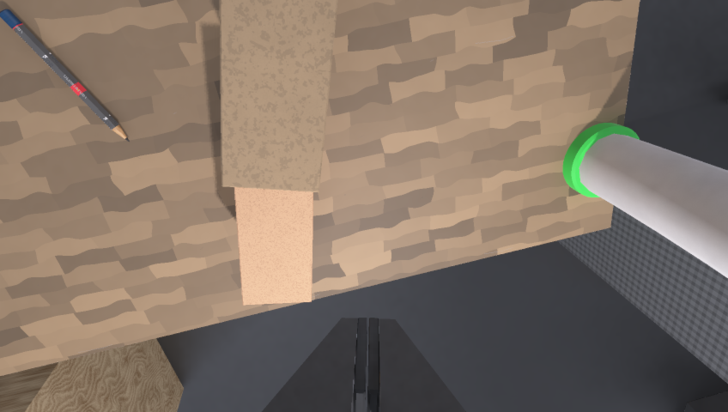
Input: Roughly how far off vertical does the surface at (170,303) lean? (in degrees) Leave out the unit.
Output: 90
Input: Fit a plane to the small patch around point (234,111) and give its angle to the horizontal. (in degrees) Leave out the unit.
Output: 0
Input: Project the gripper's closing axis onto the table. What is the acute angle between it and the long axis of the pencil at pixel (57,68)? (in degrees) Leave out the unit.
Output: 57
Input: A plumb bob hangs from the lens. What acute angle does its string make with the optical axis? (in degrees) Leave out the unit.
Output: 27
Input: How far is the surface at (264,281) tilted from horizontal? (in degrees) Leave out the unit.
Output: 0
